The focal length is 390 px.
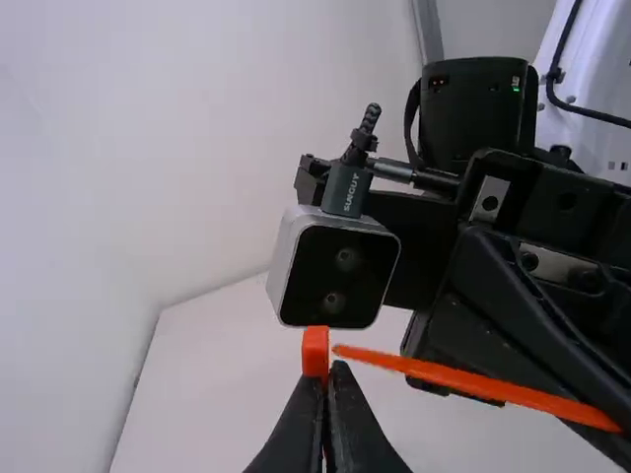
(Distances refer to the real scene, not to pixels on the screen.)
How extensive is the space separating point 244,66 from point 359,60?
24.7 centimetres

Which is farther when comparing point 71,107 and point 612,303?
point 71,107

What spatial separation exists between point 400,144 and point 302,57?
0.301 meters

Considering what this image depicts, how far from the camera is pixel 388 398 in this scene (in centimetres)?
52.5

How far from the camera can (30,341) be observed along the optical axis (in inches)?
20.70

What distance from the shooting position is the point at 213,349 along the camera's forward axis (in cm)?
74.8

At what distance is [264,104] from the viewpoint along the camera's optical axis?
32.57 inches

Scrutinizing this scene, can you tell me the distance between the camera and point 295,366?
2.093 feet

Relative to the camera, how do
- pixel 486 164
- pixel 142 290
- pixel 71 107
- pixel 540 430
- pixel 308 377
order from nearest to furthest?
pixel 308 377 → pixel 486 164 → pixel 540 430 → pixel 71 107 → pixel 142 290

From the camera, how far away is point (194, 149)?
834 millimetres

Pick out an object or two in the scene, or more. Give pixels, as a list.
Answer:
- orange-red cable tie [314,351]

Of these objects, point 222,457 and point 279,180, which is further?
point 279,180

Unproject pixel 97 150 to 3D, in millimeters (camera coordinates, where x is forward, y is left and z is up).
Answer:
(793, 472, 187)

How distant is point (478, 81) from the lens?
7.66 inches

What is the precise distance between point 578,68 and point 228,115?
2.268 feet

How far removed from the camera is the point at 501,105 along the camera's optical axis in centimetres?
19.2

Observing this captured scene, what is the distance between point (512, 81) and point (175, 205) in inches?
31.82

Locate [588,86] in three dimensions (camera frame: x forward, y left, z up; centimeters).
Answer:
(25.8, -17.9, 10.5)
